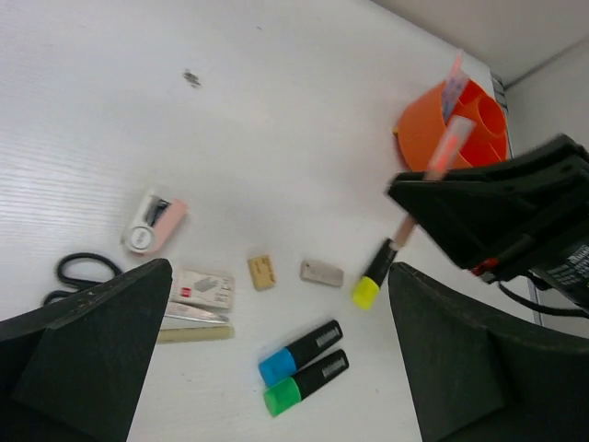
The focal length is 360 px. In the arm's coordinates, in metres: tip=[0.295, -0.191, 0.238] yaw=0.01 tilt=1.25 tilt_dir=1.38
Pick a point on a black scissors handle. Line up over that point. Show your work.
Black scissors handle: pixel (70, 280)
Spot straight below the gripper: (160, 307)
Gap right in the picture ≈ -0.076 m
Gap up in the picture ≈ 0.018 m
Picture right, in the arm's axes = (cos(yaw), sin(yaw)) = (cos(0.01), sin(0.01)) = (1.000, 0.010)
Picture up, in the arm's axes = (-sin(yaw), cos(yaw)) = (-0.010, 1.000)
Move = gap right · picture right + gap up · picture up = -0.076 · (1.000, 0.010) + 0.018 · (-0.010, 1.000) = (-0.076, 0.017) m
Goal = tip + move = (0.295, -0.191) + (-0.076, 0.017) = (0.219, -0.174) m
Length of the move = √((-0.076)² + 0.017²) = 0.078 m
Lined up before moving (within 0.02 m)? 0.078 ≥ 0.02, so no
